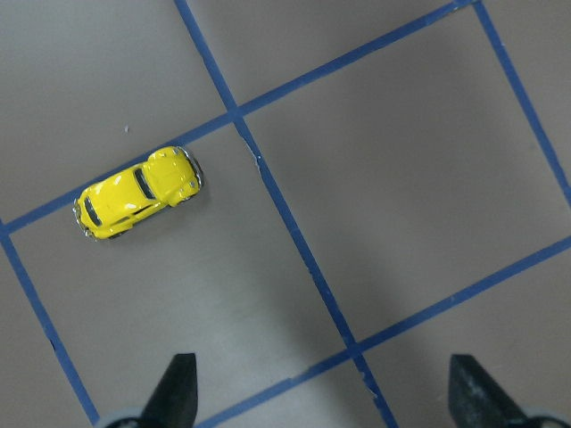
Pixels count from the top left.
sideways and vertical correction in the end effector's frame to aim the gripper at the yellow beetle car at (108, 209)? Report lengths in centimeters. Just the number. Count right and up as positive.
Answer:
(-16.5, 4.3)
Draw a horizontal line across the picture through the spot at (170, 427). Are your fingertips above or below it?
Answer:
above
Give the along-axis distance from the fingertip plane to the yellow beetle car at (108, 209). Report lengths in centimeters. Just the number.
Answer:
19.6
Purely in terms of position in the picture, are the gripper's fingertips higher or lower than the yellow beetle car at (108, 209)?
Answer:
lower
